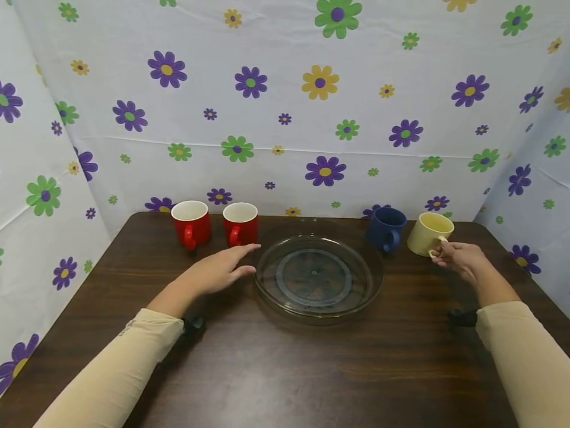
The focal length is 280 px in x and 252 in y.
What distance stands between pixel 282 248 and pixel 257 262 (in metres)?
0.07

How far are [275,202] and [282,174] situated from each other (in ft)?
0.34

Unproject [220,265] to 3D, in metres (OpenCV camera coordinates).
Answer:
(-0.114, 0.101, 0.491)

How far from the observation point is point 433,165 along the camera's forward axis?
0.66m

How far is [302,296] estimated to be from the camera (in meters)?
0.56

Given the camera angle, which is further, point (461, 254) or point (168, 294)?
point (461, 254)

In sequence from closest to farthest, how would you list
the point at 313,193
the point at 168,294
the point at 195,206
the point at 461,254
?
the point at 168,294, the point at 461,254, the point at 195,206, the point at 313,193

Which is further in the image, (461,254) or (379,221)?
(379,221)

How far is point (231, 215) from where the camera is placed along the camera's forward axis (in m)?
0.63

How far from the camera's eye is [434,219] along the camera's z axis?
646 mm

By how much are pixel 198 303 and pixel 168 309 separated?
0.14 metres

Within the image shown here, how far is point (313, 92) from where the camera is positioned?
1.775 ft

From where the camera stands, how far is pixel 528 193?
658 millimetres

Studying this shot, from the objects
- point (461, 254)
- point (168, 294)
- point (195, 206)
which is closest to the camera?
point (168, 294)

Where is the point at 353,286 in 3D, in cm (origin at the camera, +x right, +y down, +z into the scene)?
(14.8, 17.2, 58.7)

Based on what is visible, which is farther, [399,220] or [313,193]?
[313,193]

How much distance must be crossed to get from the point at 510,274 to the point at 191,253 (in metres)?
0.78

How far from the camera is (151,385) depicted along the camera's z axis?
1.407 ft

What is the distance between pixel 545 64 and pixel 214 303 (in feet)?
2.75

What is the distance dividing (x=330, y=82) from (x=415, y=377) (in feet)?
1.98

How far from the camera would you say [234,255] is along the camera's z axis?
51.6 cm

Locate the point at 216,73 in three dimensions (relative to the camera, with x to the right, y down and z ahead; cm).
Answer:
(-13.0, -29.5, 53.1)

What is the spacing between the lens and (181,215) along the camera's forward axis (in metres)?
0.62
